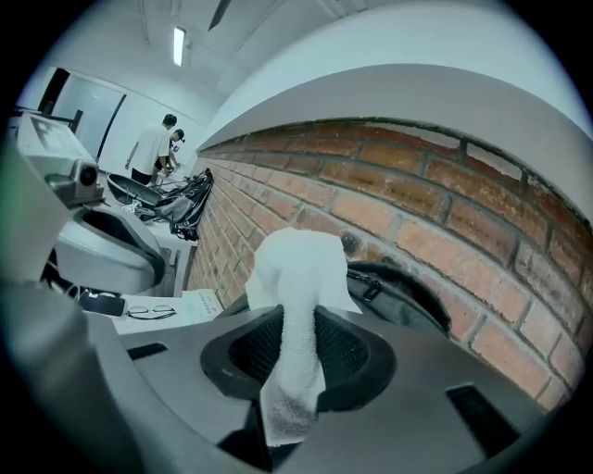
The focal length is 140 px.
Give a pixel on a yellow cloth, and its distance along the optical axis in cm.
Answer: Not found
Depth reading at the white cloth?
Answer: 10.7 centimetres
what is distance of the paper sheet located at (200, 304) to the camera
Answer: 34.5 centimetres
